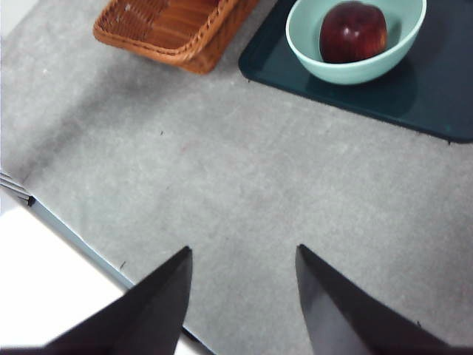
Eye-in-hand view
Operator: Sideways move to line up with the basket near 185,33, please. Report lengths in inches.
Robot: Left 3.0 in.
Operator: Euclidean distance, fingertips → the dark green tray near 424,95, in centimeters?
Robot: 26.6 cm.
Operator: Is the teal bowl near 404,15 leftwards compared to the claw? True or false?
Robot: False.
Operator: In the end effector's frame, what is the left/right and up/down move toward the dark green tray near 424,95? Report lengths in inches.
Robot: Right 6.5 in, up 1.2 in.
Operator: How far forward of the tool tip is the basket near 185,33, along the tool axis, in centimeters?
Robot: 38.7 cm.
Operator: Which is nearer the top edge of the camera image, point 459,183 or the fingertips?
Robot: Point 459,183.
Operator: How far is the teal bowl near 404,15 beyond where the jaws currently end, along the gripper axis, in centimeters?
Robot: 23.8 cm.
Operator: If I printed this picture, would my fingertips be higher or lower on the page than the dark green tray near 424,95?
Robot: Lower.
